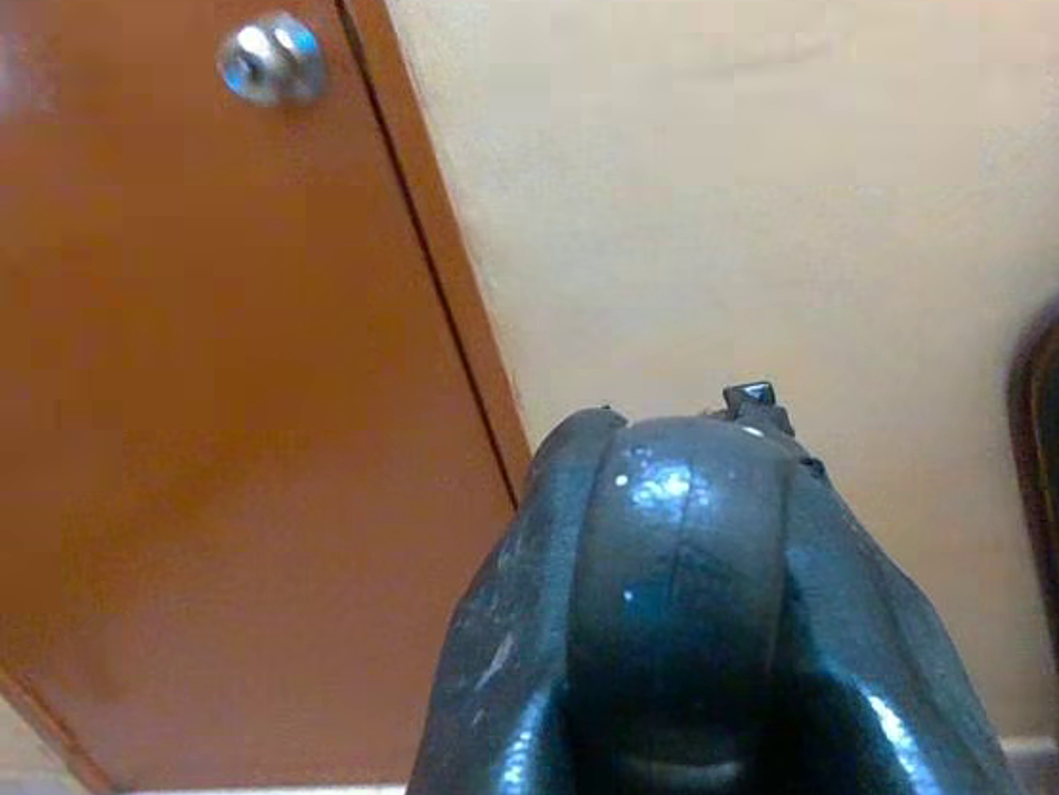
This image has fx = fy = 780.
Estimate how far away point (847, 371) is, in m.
0.641
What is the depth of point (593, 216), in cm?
60.5
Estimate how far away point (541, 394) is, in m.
0.702
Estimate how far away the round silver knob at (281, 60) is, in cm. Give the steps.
Actual size ≈ 7.3 cm
Opposite edges: (220, 75), (319, 52)
Size in pixels = √((319 - 220)² + (75 - 52)²) = 102 px
Distance from the camera = focal length · actual size / size in pixels = 780 · 7.3 / 102 = 55.8 cm
